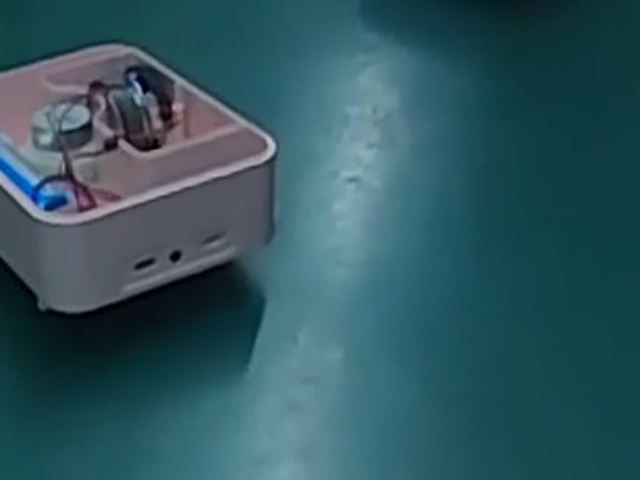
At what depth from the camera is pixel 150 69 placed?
554 millimetres

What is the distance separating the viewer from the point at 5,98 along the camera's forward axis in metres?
0.546

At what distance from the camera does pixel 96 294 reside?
1.548ft

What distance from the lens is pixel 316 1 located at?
0.744 metres

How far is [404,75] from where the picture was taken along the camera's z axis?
27.74 inches

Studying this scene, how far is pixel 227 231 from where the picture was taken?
496mm

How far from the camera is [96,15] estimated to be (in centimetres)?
70.9

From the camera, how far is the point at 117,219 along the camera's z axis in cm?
46.2

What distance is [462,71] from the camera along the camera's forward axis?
71.6cm
